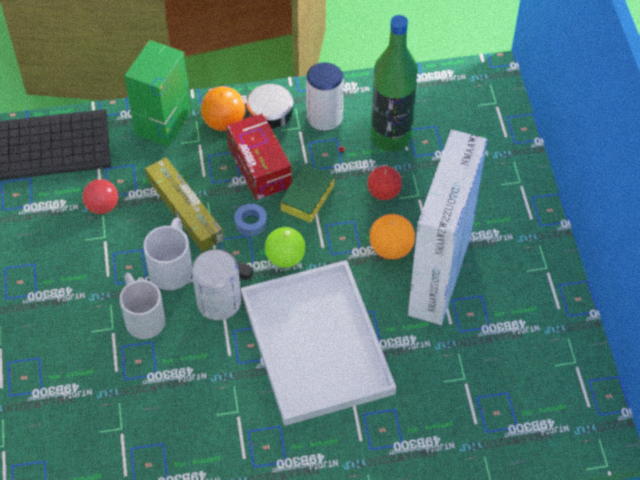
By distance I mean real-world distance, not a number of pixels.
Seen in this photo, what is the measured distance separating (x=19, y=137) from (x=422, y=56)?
1.44 meters

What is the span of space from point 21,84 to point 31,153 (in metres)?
1.17

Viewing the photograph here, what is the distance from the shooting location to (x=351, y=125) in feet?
8.04

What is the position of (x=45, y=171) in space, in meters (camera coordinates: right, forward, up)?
(-0.491, 2.375, 0.123)

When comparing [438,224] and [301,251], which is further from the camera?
[301,251]

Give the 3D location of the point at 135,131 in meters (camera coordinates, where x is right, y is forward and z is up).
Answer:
(-0.338, 2.428, 0.198)

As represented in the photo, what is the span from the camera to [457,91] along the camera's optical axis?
2496 millimetres

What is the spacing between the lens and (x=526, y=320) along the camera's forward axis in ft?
7.28

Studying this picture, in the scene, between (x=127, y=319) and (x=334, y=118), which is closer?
(x=127, y=319)

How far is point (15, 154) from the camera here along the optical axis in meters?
2.39

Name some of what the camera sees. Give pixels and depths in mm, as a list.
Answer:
- box (446, 226): 1992 mm

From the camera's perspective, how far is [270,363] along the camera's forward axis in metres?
2.17

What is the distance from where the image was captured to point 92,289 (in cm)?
225.2

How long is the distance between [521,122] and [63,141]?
840mm

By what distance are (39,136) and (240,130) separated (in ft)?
1.22

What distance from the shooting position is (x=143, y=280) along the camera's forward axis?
7.120 ft

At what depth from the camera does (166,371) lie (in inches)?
85.19

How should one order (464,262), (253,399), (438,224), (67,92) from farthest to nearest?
1. (67,92)
2. (464,262)
3. (253,399)
4. (438,224)
